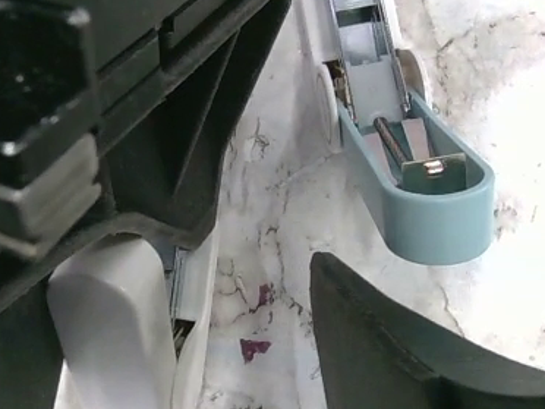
1. Next: the point at column 487, row 343 or the point at column 8, row 151, which is closer to the camera?
A. the point at column 8, row 151
B. the point at column 487, row 343
A
2. Depth ordering question: the point at column 62, row 182 in front of the point at column 358, row 135 relative to the camera?
A. Yes
B. No
A
3. From where the camera is, is the point at column 378, row 332 the more distant one compared to the point at column 413, row 84?
A. Yes
B. No
B
